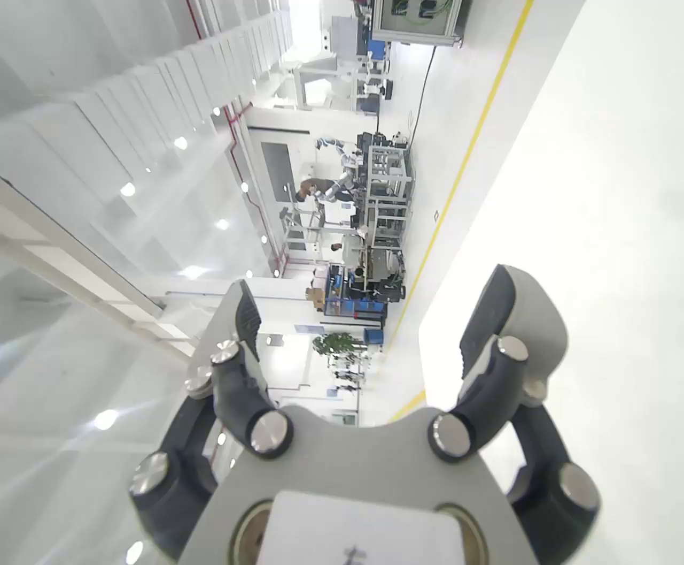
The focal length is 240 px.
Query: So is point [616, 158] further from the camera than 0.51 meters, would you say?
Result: No.
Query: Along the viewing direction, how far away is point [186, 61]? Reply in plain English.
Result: Somewhere near 3.62 meters.
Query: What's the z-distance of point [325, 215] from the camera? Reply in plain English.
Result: Depth: 5.21 meters.
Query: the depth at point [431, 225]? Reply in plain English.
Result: The camera is 3.15 meters from point [431, 225].
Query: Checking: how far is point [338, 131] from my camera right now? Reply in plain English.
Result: It's roughly 6.05 meters from the lens.
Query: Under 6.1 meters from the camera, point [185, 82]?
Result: Yes.
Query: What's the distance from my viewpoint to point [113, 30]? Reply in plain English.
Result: About 3.08 meters from the camera.
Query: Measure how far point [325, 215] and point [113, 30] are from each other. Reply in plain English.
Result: Approximately 3.81 meters.
